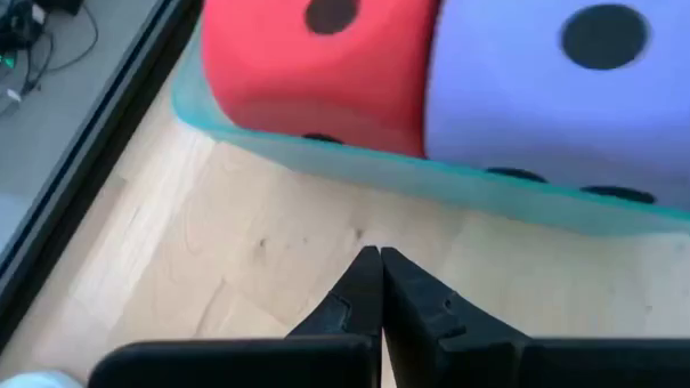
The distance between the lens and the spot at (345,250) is 6.8 inches.
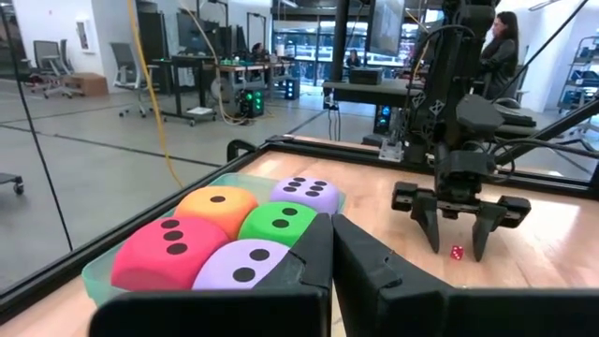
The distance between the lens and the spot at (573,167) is 122.7 inches.
